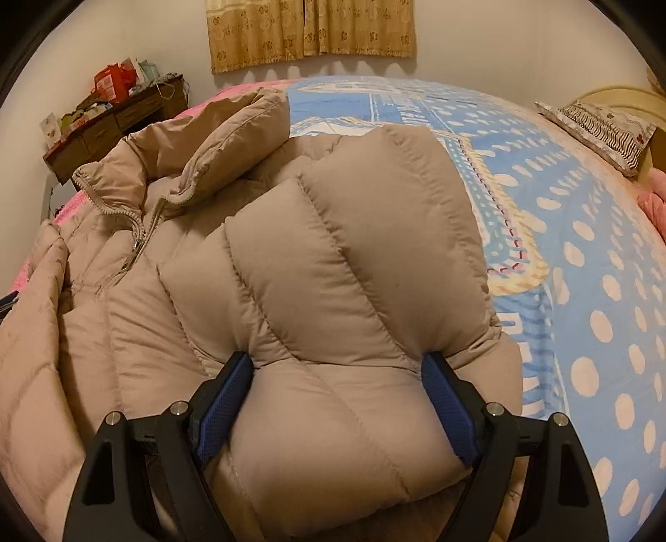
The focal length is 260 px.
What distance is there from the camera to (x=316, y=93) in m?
0.508

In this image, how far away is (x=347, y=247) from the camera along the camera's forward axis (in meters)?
0.094

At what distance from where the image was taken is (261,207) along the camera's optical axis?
104mm

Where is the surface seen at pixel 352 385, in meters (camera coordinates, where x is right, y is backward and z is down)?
(0.006, -0.092, 0.037)

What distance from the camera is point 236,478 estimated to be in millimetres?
63

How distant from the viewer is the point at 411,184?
93 millimetres

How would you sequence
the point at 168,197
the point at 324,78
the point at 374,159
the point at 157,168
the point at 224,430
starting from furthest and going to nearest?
1. the point at 324,78
2. the point at 157,168
3. the point at 168,197
4. the point at 374,159
5. the point at 224,430

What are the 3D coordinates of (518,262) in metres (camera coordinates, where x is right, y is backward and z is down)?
(0.130, -0.149, -0.018)

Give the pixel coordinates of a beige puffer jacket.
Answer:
(137, 333)

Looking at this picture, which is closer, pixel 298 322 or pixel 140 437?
pixel 140 437

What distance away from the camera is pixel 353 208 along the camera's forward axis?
9.3cm

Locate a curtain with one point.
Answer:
(312, 29)

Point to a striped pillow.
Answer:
(603, 129)

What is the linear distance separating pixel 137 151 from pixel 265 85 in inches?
31.51

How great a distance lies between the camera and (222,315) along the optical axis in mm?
101

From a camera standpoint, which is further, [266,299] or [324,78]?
[324,78]

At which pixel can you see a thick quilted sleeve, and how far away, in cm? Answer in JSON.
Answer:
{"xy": [341, 259], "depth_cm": 9.5}

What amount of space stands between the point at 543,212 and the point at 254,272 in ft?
0.855

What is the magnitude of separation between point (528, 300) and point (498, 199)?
0.115 meters

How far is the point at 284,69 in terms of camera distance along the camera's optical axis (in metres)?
1.321

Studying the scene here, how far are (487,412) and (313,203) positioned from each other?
98 mm
